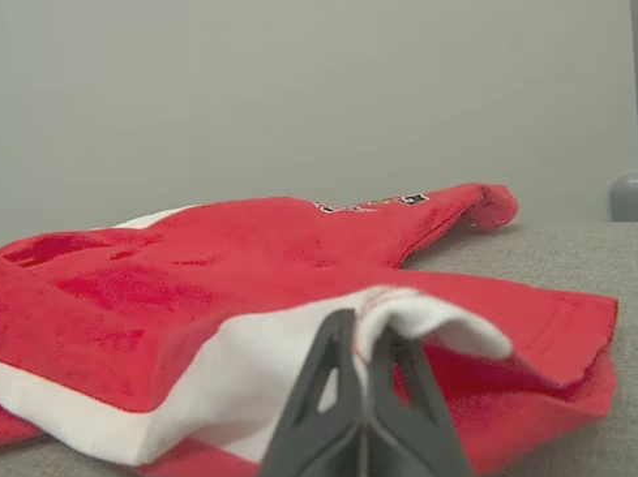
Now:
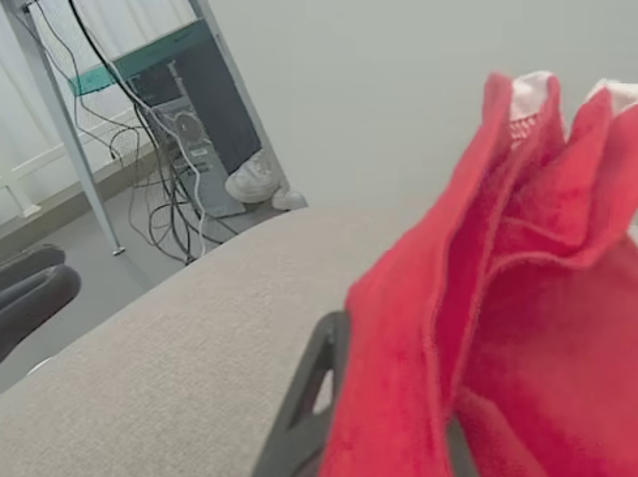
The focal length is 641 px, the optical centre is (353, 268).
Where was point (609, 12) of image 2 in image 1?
[192, 37]
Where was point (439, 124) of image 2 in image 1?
[71, 150]
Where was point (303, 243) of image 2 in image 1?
out of view
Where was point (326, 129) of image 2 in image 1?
out of view
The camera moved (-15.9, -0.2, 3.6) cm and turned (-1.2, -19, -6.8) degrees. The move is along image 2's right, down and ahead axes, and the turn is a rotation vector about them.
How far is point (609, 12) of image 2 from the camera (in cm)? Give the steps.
In image 1: (192, 37)
Lens distortion: small
With the camera's turn undone = (192, 37) rotated by (1.2, 19, 6.8) degrees = (436, 22)
Disparity in x = 436 - 609 = -173 px
Pixels from centre = 436 - 353 = 83 px
Depth = (focal length · move right - pixels from centre · move ahead) / disparity = (641 · (-15.9) - 83 · 3.6) / (-173) = (-10191.9 - 298.8) / (-173) = -10490.7 / (-173) = 60.6 cm
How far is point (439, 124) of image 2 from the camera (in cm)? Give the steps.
In image 1: (71, 150)
Lens distortion: small
With the camera's turn undone = (71, 150) rotated by (1.2, 19, 6.8) degrees = (314, 128)
Disparity in x = 314 - 439 = -125 px
Pixels from centre = 314 - 353 = -39 px
Depth = (focal length · move right - pixels from centre · move ahead) / disparity = (641 · (-15.9) - (-39) · 3.6) / (-125) = (-10191.9 - (-140.4)) / (-125) = -10051.5 / (-125) = 80.4 cm
